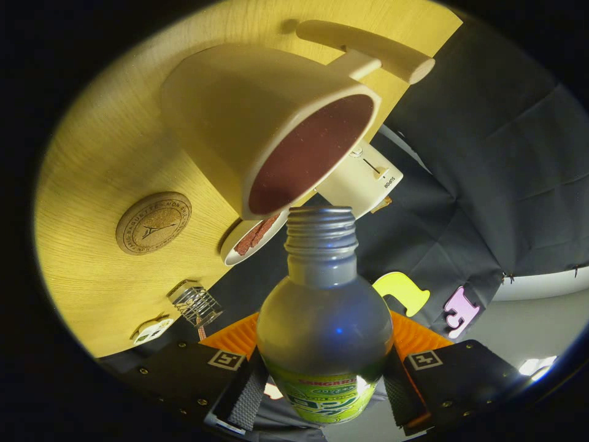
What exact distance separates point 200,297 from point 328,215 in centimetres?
44.3

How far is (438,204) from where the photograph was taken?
0.78m

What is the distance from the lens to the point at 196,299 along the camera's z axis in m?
0.38

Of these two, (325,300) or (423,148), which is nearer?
(325,300)

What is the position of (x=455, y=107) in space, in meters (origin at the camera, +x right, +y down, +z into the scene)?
(0.570, -0.509, 0.444)

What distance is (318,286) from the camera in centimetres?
7.7

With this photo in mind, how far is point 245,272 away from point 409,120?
96.3 cm

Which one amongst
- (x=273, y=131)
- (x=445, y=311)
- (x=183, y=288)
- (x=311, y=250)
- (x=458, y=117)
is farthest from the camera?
(x=445, y=311)

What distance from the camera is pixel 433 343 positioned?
0.07 metres

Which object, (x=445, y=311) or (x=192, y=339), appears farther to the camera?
(x=445, y=311)

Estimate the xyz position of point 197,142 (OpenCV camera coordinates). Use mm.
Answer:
(-44, -39, 74)

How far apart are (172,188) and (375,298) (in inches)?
8.91

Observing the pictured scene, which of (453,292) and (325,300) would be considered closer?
(325,300)

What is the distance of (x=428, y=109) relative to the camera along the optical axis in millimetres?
545

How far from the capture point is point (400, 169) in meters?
0.80

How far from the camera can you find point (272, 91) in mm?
52

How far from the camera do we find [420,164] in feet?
2.68

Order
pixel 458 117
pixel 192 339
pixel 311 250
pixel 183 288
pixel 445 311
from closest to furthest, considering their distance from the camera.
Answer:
pixel 311 250, pixel 183 288, pixel 458 117, pixel 192 339, pixel 445 311

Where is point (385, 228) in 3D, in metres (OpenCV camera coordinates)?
(0.360, 0.030, 0.740)

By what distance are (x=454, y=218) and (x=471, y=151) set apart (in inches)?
16.46

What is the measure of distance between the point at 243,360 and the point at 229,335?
2.9 cm

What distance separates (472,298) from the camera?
2.316 feet

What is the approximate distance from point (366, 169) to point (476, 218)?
2.741ft
